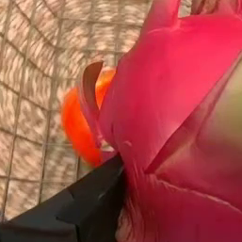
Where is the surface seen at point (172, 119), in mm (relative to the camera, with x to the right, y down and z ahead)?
(13, 0, 77)

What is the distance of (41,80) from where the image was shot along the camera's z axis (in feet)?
0.870

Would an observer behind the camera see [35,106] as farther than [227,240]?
Yes

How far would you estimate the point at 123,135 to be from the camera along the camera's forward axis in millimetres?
91

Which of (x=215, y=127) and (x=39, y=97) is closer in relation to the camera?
(x=215, y=127)

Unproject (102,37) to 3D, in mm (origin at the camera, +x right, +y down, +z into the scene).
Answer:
(-16, -75, 276)

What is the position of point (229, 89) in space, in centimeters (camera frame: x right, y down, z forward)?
(2.6, -0.7, 6.9)

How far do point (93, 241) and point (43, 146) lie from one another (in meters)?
0.190

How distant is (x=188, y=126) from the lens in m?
0.074

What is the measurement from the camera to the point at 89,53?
0.272 meters

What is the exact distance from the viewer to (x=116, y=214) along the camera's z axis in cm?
8.3

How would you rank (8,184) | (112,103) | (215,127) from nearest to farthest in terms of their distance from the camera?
(215,127), (112,103), (8,184)

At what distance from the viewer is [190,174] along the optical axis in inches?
2.94

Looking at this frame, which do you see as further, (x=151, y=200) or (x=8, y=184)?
(x=8, y=184)

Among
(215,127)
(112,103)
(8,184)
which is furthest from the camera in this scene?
(8,184)

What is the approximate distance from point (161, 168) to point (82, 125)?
12.2 cm

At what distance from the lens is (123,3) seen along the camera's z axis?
0.939 feet

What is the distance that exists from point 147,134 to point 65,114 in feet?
0.424

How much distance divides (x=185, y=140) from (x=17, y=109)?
20.7 cm

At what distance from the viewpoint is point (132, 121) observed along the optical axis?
87mm

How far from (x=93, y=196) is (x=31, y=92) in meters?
0.205

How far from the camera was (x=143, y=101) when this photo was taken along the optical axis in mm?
85
